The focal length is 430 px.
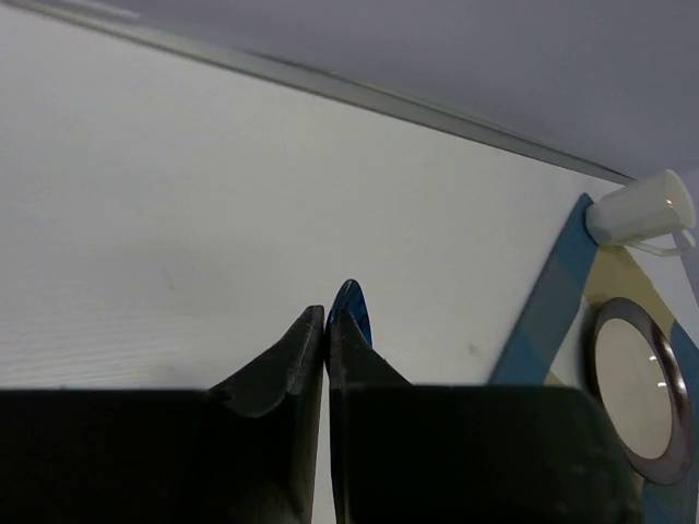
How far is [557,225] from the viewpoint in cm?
58.1

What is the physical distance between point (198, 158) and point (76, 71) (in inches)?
3.88

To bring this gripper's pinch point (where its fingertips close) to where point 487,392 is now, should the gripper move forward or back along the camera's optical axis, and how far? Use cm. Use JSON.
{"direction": "back", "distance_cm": 11.5}

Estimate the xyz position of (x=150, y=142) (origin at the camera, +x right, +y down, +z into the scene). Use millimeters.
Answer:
(-143, -93, 311)

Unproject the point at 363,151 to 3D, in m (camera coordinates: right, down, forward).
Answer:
(0.018, -0.118, 0.426)

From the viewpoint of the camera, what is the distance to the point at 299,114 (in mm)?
397

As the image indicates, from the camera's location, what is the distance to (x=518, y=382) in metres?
0.44

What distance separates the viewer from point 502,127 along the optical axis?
592 mm

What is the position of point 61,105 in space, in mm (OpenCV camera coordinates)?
(-192, -111, 286)

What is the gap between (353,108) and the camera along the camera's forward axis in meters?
0.44

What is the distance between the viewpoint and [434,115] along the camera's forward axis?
20.44 inches

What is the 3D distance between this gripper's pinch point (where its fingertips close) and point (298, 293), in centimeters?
19.1

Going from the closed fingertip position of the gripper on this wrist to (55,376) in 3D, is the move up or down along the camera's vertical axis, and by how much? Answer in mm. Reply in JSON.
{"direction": "down", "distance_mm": 44}

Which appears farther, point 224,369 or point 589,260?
point 589,260

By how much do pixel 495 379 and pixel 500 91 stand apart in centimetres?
34.0

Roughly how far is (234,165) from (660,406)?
610mm

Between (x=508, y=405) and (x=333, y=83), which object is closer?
(x=508, y=405)

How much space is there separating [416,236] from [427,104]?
0.619ft

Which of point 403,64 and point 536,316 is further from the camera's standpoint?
point 536,316

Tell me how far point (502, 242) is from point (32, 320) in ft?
1.48

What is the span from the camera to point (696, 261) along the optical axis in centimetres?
81.1

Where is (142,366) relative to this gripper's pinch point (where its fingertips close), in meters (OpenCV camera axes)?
(-0.121, 0.044, 0.115)

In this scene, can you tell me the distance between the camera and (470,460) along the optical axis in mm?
31

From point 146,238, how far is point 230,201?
70 millimetres

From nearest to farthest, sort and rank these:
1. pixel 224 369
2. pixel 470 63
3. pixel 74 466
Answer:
1. pixel 74 466
2. pixel 224 369
3. pixel 470 63

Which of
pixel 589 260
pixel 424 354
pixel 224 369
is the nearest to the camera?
pixel 224 369

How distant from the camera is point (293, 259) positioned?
1.132 feet
